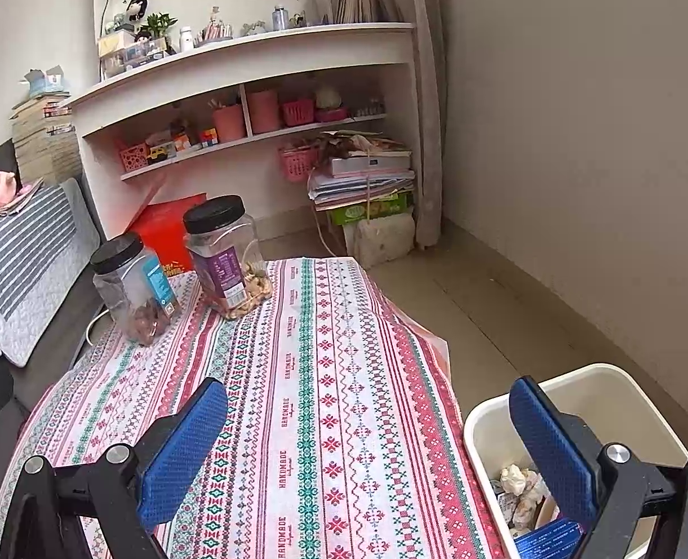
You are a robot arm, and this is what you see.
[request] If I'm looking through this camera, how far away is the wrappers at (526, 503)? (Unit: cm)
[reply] Looks like 36.1 centimetres.
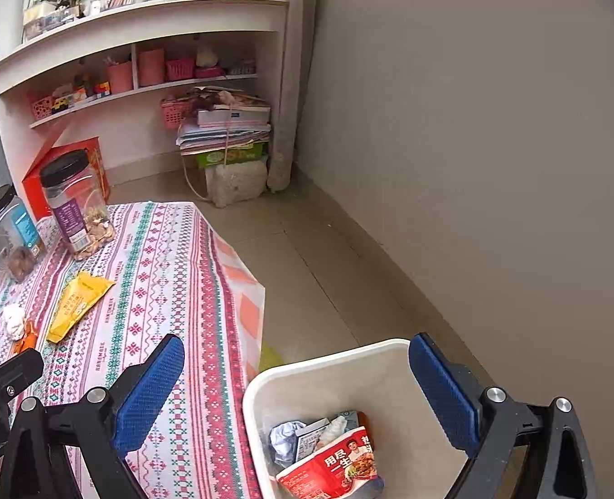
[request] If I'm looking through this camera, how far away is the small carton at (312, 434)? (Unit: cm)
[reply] Looks like 37.2 centimetres.
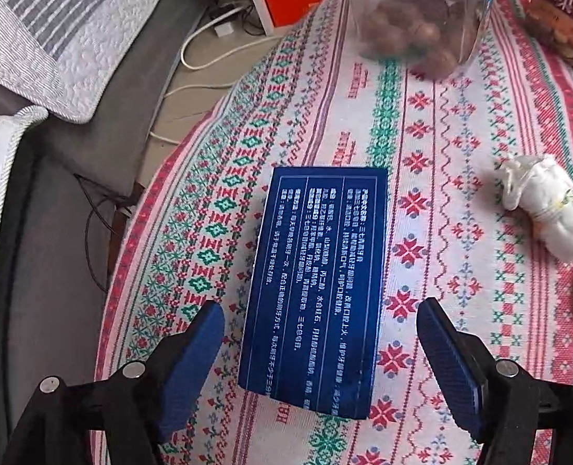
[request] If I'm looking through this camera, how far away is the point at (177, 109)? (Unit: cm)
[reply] Looks like 66.4 centimetres.
